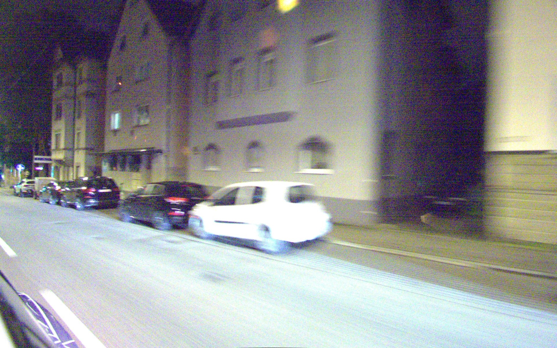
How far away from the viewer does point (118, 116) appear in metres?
22.3

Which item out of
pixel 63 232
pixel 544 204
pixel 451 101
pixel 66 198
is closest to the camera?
pixel 544 204

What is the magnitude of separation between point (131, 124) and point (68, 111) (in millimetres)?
13373

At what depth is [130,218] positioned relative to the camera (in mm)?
10442

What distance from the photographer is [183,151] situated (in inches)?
713

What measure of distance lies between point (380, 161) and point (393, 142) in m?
1.66

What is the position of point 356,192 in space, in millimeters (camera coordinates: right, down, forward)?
(2496, 576, 8762)

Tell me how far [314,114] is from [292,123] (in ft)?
3.07

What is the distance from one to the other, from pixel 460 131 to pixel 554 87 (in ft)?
58.3

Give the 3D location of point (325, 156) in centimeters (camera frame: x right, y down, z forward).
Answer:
(180, -57, 1015)

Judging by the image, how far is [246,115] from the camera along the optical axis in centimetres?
1141

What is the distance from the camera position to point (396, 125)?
10248 millimetres

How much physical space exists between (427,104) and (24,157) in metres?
59.1

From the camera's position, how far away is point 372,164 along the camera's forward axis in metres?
8.77

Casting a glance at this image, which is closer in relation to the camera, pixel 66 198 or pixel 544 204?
pixel 544 204

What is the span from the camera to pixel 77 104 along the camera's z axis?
27898mm

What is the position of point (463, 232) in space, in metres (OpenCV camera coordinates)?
(5.21, 1.59, 7.96)

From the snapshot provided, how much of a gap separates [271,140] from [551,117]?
7740mm

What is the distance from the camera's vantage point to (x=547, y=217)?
6.03m

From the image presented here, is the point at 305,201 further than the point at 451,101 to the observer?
No

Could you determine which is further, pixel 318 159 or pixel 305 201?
pixel 318 159

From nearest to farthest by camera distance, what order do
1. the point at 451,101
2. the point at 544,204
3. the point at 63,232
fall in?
the point at 544,204
the point at 63,232
the point at 451,101

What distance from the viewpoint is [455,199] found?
11.7 metres
